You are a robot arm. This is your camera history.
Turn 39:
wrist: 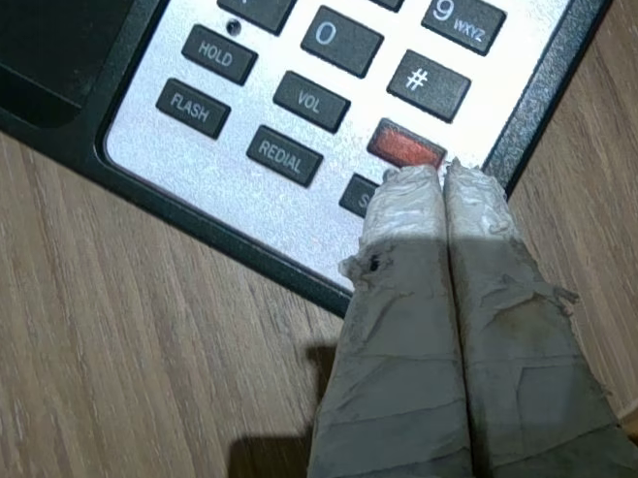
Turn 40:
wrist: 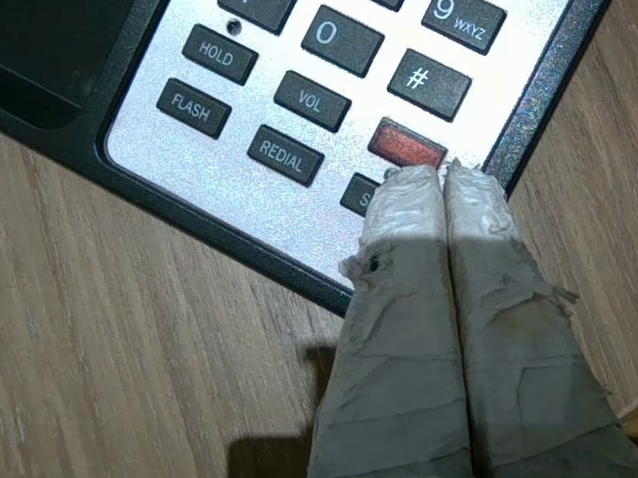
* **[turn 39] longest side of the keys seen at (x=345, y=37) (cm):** 1.5
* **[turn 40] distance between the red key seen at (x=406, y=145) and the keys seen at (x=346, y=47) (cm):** 2.4
